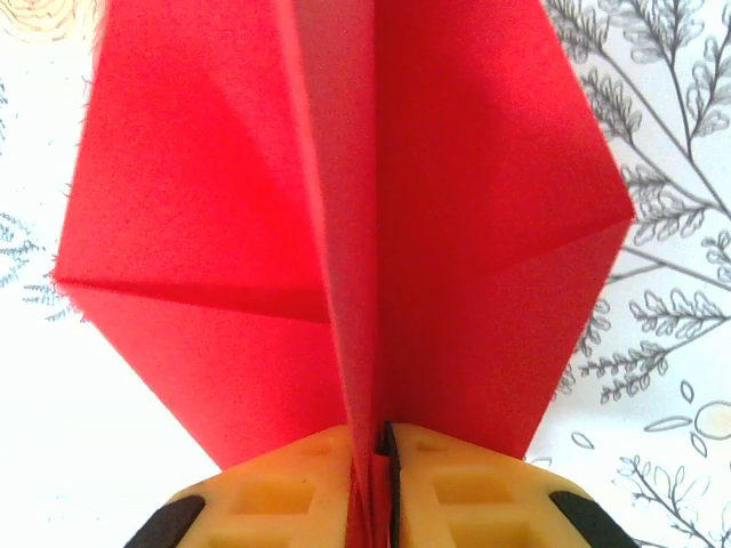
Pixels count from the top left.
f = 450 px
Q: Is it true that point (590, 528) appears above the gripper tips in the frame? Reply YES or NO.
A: NO.
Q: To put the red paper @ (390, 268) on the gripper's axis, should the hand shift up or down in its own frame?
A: Up.
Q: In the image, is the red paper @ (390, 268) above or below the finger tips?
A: Above.
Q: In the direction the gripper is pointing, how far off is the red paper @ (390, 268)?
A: Approx. 0.3in.
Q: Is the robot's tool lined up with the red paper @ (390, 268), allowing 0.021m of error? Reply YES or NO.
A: NO.
